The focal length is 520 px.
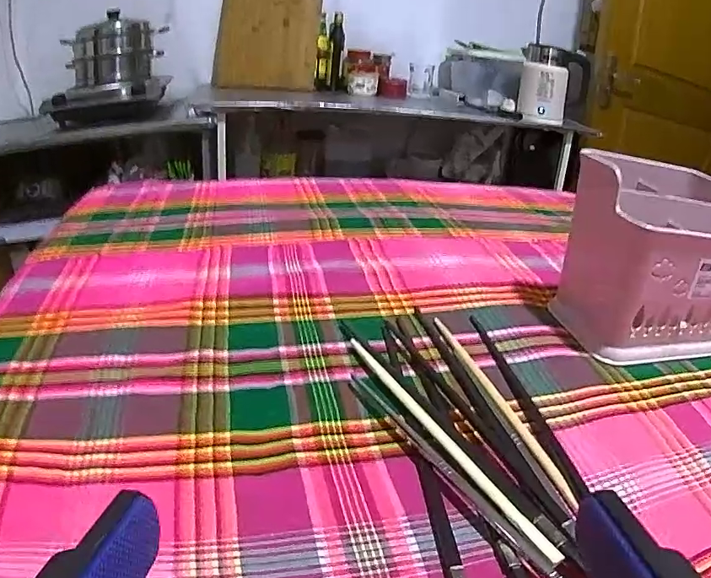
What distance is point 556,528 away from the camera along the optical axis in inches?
8.60

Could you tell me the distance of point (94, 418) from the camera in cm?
26.8

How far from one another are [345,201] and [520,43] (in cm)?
150.3

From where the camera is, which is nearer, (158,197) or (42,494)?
(42,494)

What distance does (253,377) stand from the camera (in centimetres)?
31.6

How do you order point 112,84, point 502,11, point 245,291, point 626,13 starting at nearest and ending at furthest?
point 245,291 < point 112,84 < point 626,13 < point 502,11

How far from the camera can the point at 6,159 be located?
1.24m

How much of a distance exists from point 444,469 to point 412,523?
3.7 centimetres

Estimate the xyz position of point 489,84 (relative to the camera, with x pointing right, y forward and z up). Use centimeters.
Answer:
(42.8, 156.3, 67.4)

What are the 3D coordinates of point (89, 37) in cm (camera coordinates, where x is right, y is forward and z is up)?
(-72.1, 116.6, 70.6)

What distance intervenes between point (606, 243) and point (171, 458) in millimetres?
322

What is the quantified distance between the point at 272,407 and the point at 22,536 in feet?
0.52

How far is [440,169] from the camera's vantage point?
1.75 metres

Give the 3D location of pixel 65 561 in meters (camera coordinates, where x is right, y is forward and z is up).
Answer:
(-0.053, 0.072, -0.047)

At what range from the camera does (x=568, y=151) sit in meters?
1.47

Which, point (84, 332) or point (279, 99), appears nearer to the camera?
point (84, 332)

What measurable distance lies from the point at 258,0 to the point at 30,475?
5.341 feet

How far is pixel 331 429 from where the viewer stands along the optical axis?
279mm

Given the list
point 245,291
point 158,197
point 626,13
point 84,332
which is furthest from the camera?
point 626,13

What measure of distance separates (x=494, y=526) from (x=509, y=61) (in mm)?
1578

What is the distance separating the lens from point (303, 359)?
0.33 metres

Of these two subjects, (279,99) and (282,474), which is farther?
(279,99)

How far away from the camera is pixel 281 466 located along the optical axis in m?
0.25
